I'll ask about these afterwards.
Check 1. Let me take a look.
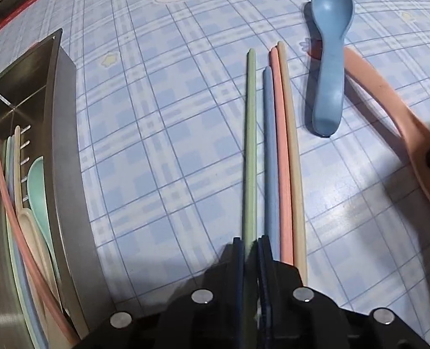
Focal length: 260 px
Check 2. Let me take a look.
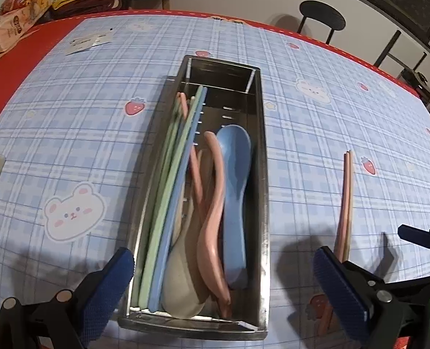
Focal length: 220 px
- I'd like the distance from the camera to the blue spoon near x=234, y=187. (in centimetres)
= 19
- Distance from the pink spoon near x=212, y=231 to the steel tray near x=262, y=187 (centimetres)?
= 5
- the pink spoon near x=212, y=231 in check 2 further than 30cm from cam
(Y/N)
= N
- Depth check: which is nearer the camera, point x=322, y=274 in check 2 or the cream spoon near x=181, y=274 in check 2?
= point x=322, y=274 in check 2
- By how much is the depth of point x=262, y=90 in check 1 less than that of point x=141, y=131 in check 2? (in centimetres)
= 8
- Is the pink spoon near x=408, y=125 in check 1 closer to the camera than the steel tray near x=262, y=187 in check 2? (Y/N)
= Y
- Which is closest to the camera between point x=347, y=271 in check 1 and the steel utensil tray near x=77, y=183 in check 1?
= point x=347, y=271 in check 1
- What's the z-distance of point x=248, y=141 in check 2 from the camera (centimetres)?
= 21
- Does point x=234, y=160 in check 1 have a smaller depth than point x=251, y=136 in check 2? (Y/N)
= Y
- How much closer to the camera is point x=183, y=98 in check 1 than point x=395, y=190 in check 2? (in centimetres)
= 9
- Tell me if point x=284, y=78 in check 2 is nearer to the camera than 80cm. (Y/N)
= Y
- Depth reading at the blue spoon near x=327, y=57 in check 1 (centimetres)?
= 14
